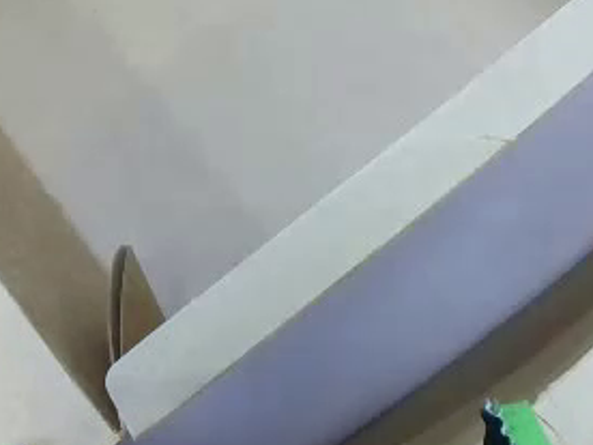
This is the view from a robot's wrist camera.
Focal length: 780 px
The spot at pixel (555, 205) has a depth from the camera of 24.4 centimetres.
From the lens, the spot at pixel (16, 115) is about 24.9 centimetres away.
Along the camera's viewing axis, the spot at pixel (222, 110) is 24.8 centimetres out.
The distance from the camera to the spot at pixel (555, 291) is 22.9 centimetres.
